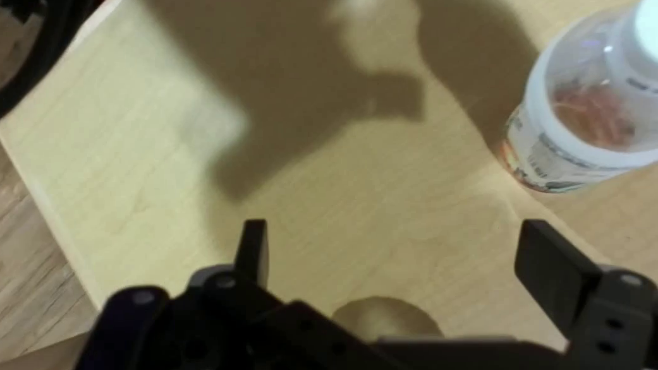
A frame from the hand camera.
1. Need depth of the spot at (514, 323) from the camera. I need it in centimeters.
I'd estimate 32.8 centimeters.
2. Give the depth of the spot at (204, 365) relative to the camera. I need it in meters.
It's 0.114 meters away.
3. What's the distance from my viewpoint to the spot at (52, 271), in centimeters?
135.1 centimeters, roughly.
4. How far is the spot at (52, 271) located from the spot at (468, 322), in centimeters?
Close to 138.5 centimeters.
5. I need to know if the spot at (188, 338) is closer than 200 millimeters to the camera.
Yes
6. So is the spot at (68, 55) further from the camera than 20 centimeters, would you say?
Yes
